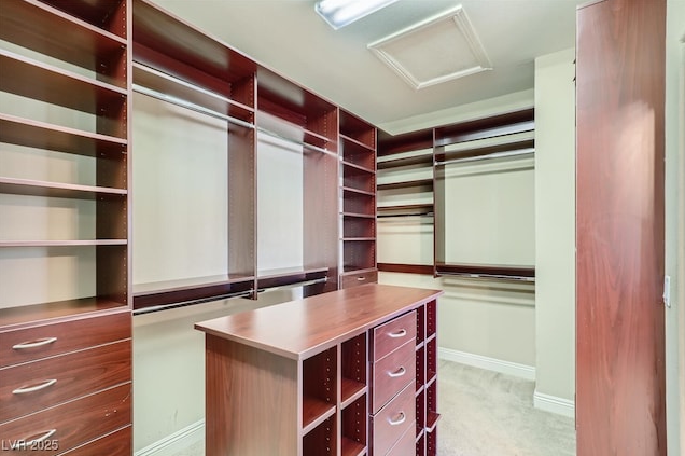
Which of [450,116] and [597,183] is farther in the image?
[450,116]

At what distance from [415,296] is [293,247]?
1.44 meters

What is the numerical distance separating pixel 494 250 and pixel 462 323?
0.87 meters

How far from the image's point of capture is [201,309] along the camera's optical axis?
2.14m

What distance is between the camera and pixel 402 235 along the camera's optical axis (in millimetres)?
3750

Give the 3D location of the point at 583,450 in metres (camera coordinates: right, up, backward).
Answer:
(1.07, -0.98, -1.36)

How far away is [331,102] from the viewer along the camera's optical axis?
261 cm

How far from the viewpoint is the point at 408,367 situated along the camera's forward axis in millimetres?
1476

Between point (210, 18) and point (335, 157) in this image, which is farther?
point (335, 157)

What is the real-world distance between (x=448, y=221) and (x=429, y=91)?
54.3 inches

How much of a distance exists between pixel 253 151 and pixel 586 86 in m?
1.86

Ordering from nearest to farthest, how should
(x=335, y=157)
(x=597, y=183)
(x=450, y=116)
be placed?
(x=597, y=183)
(x=335, y=157)
(x=450, y=116)

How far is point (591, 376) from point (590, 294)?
0.36 meters

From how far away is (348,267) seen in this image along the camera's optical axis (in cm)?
319

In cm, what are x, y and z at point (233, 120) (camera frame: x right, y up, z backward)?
(-71, 69, -198)

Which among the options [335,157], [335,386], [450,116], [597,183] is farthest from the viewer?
[450,116]

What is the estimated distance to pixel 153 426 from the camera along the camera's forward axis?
1.88m

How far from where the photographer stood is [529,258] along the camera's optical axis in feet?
9.78

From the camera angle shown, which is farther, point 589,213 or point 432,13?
point 432,13

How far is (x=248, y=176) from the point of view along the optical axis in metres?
2.14

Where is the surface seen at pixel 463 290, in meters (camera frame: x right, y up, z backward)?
(1.32, -0.68, -3.34)

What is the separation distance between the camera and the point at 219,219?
2258 mm

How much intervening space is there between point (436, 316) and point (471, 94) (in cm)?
236
